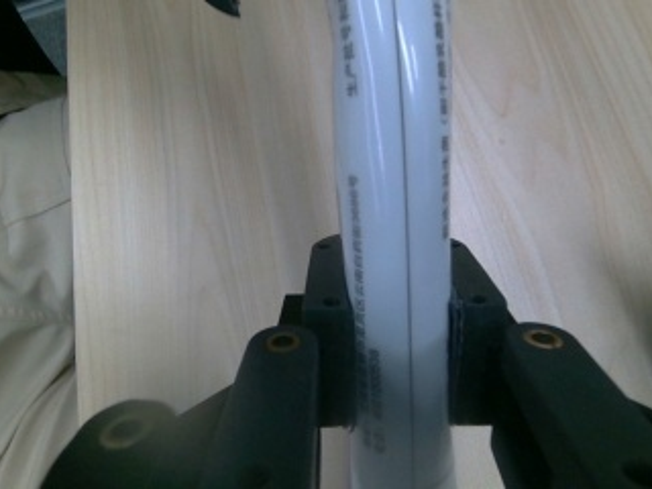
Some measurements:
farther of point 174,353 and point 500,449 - point 174,353
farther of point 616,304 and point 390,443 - point 616,304
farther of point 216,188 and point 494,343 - point 216,188
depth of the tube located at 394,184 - 71mm
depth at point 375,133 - 69mm
